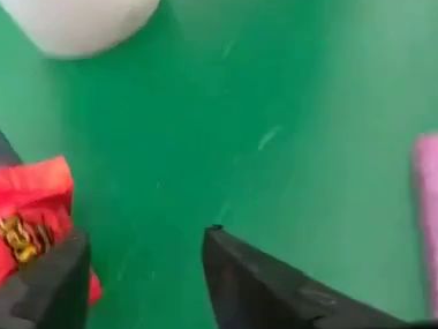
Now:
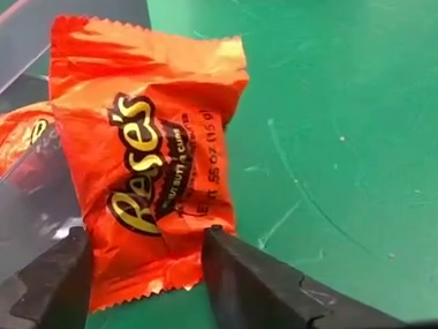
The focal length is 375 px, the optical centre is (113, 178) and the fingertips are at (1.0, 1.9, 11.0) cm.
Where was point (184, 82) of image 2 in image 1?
[37, 197]
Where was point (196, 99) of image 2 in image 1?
[47, 203]
